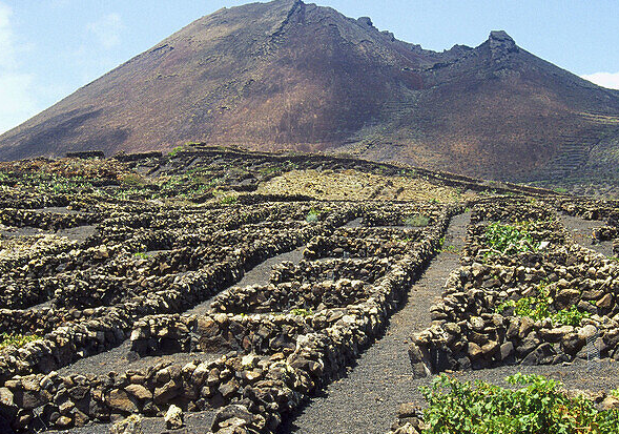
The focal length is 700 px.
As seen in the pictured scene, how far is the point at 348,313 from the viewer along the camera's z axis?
14.2 metres

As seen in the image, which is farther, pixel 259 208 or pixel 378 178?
pixel 378 178

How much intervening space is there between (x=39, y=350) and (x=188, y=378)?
4154mm

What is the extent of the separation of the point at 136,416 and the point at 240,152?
199 feet

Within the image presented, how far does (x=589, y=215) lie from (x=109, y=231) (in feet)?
83.0

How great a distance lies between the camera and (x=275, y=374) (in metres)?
9.91

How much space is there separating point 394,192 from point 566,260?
3595 centimetres

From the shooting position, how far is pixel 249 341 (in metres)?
13.4

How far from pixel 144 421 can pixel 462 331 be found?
209 inches

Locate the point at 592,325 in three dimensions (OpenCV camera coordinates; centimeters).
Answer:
(478, 183, 1136)

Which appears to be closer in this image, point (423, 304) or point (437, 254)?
point (423, 304)

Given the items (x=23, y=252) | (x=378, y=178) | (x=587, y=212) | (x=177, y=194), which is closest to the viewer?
(x=23, y=252)

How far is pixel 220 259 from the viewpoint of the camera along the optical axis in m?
23.7

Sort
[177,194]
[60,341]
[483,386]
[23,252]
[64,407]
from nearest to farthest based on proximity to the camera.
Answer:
1. [483,386]
2. [64,407]
3. [60,341]
4. [23,252]
5. [177,194]

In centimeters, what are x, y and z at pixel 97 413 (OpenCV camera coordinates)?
(-304, 283, 1007)

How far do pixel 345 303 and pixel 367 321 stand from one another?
9.49ft

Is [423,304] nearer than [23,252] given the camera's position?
Yes

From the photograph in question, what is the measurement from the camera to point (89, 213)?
37.8m

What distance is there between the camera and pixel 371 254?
25.5 meters

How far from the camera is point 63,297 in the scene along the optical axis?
62.0 ft

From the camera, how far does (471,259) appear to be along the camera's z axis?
22.2m

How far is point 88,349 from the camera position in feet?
46.8

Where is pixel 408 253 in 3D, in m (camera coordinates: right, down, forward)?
(3.46, 1.30, 24.12)
